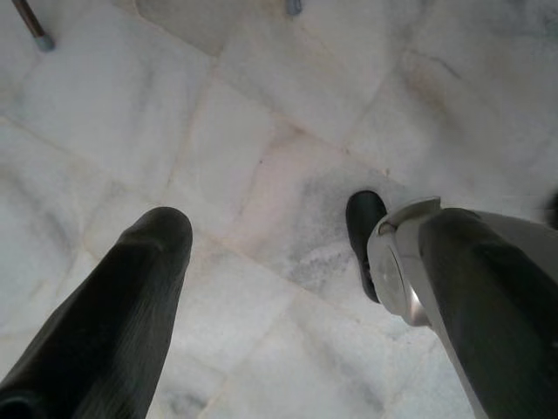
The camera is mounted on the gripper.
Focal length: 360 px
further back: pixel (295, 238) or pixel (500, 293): pixel (295, 238)
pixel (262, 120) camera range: 59.7 cm
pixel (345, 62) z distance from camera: 57.4 cm
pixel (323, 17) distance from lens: 57.1 cm
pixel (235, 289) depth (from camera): 62.9 cm
